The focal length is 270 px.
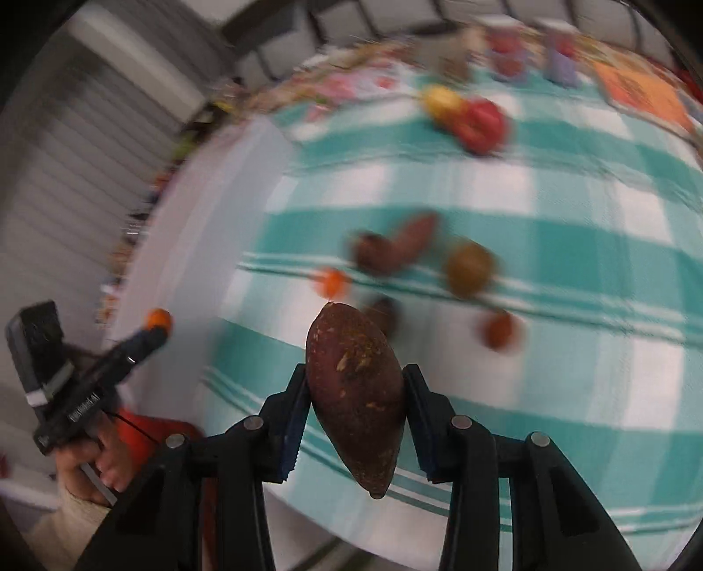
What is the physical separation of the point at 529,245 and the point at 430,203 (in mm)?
111

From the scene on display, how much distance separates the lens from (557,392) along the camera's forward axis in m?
0.154

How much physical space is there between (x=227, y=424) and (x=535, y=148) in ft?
1.645

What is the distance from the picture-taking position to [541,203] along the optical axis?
206mm

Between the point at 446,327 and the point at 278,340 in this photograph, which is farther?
the point at 278,340

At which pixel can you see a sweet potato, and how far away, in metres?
(356, 395), 0.091 metres

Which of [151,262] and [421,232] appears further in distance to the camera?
[151,262]

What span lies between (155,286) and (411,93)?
656 mm

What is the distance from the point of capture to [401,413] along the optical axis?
0.098 meters

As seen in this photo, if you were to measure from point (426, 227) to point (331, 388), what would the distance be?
17.4 centimetres

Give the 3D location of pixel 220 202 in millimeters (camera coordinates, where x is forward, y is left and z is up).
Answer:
(320, 184, 137)

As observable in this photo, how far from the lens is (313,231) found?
0.329 meters

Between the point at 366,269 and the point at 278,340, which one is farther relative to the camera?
the point at 278,340

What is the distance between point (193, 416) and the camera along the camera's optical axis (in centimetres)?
32.4

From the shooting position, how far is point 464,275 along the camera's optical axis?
184mm

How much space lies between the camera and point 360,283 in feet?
0.882

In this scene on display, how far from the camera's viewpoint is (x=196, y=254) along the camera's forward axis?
0.306m

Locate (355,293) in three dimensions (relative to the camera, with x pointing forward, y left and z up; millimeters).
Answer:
(267, 0, 9)
